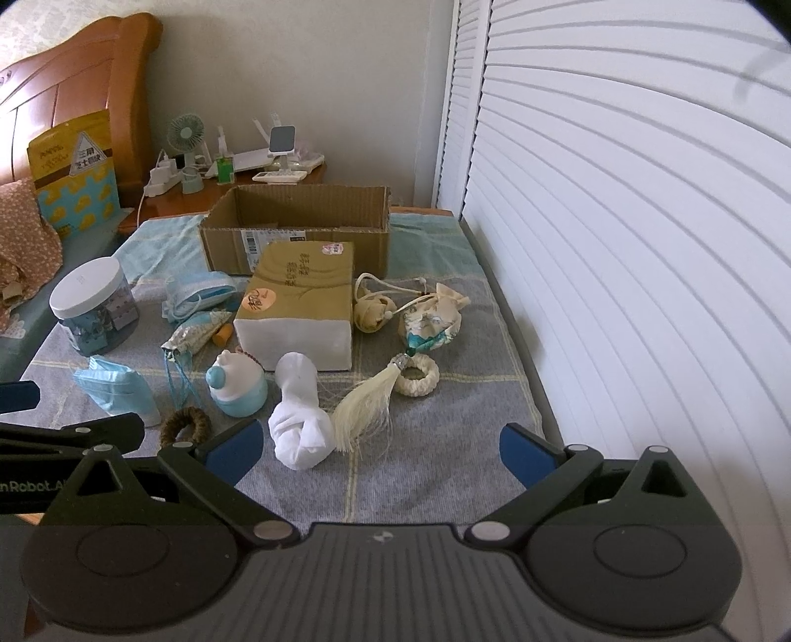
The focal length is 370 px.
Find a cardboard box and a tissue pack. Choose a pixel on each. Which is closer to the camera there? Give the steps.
Cardboard box: at (251, 217), depth ≈ 50.0 cm
Tissue pack: at (295, 306), depth ≈ 28.9 cm
Comparison: 28.9 < 50.0
Closer to the camera: tissue pack
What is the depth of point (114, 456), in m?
0.070
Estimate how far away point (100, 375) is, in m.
0.234
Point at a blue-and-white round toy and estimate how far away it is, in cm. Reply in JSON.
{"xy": [237, 384], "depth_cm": 25.4}
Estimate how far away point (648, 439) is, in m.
0.175
